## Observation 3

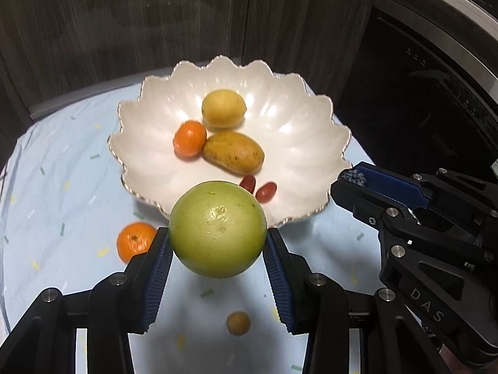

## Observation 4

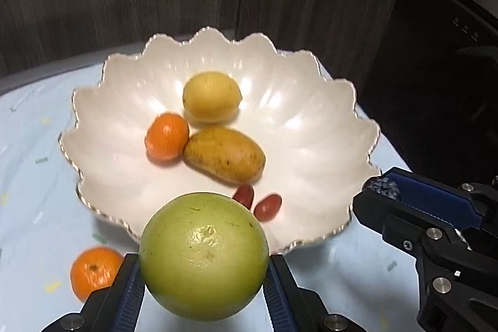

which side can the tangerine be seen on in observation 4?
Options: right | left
left
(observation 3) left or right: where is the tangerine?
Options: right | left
left
